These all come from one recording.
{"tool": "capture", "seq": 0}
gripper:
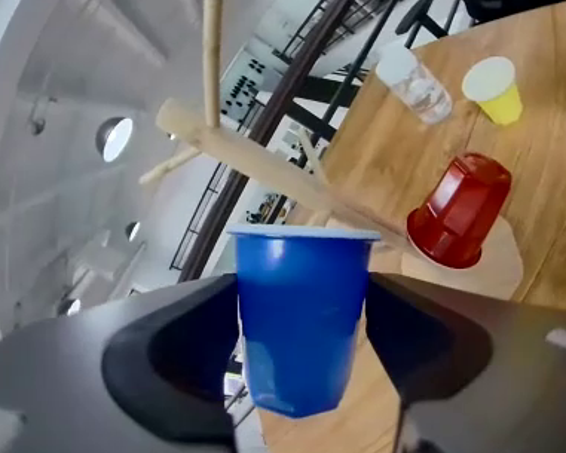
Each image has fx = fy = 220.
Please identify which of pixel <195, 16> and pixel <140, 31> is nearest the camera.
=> Pixel <140, 31>.
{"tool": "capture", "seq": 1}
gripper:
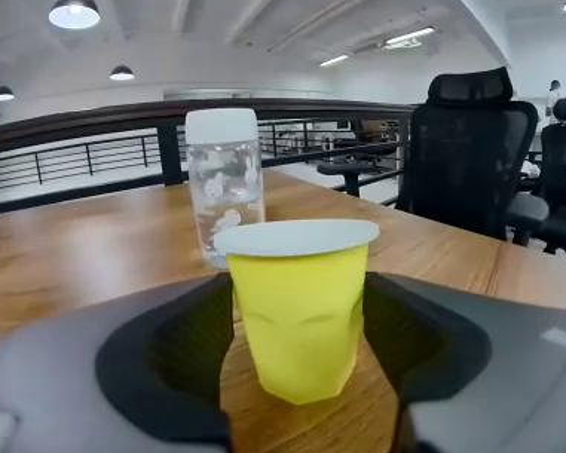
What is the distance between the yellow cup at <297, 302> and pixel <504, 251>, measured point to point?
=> 0.25 meters.
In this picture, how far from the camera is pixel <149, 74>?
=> 4.54 meters.
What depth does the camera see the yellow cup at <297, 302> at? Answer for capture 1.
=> 0.08 meters.
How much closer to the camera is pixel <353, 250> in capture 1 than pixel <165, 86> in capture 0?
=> 4.95 meters.
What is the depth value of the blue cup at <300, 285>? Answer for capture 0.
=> 0.08 meters.
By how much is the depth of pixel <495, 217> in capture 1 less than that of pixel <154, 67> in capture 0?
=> 3.66 meters.
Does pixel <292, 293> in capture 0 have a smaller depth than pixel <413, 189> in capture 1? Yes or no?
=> Yes.
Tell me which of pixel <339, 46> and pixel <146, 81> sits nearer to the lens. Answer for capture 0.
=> Pixel <339, 46>.
